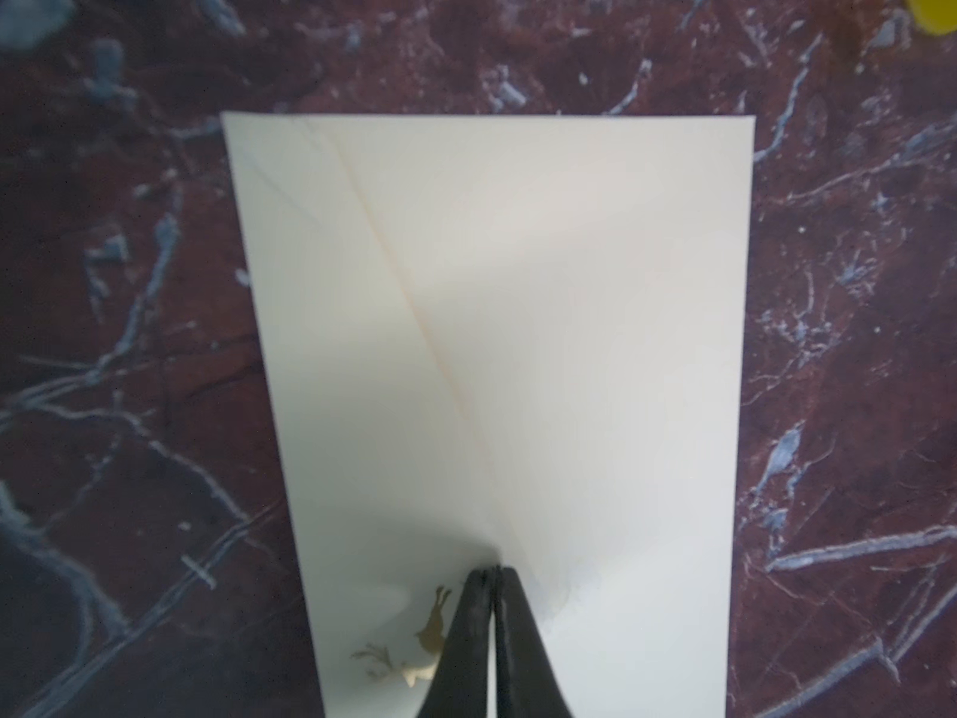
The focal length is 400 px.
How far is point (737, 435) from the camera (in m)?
0.107
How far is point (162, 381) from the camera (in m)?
0.077
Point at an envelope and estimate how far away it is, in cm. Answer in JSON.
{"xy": [497, 273], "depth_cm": 8.6}
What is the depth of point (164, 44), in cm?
6.9
